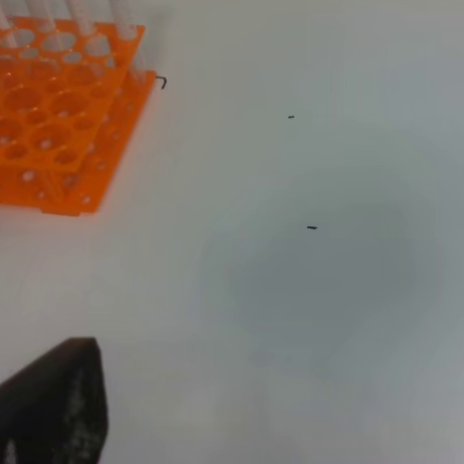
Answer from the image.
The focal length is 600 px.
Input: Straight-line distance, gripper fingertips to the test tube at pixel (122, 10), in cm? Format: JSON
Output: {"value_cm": 44.9}
